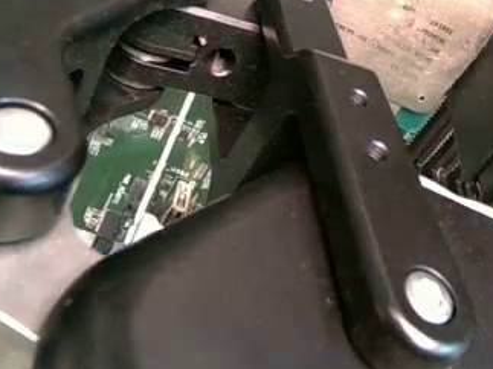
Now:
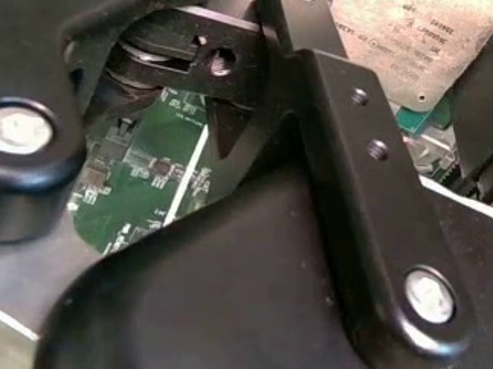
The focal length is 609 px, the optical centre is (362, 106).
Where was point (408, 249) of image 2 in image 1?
on the gripper
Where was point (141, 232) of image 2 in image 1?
[140, 183]
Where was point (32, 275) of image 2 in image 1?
on the gripper
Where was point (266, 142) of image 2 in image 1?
on the gripper
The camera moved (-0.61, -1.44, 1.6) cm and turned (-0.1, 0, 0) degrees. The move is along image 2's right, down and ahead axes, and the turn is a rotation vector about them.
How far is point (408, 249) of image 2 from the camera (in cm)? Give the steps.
Same point in image 1: it moves with the camera, so can't triangulate
Estimated depth ≈ 7.0 cm
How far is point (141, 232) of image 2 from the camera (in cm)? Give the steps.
Same point in image 1: (140, 183)
Lens distortion: small
Without the rotation = (140, 183) rotated by (0.1, 0, 0) degrees = (140, 182)
Shift in y = 182 - 232 = -50 px
Pixels from centre = 182 - 106 = 76 px
Depth = (focal length * move down - pixels from centre * move ahead) / shift = (609 * (-1.44) - 76 * 1.6) / (-50) = (-876.96 - 121.6) / (-50) = -998.56 / (-50) = 20.0 cm
